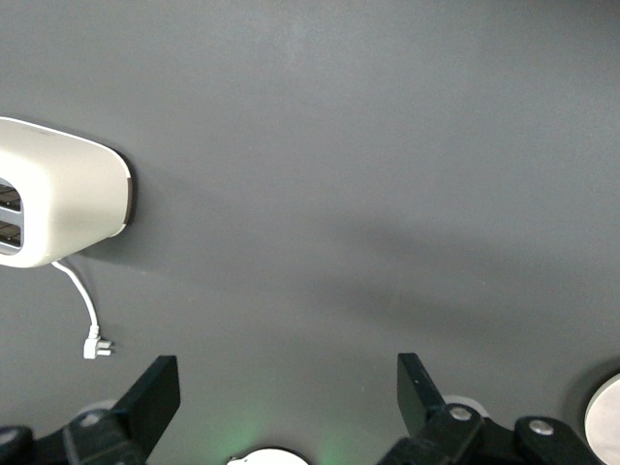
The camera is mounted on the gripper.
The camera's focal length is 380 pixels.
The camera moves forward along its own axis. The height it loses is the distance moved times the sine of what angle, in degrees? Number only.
72
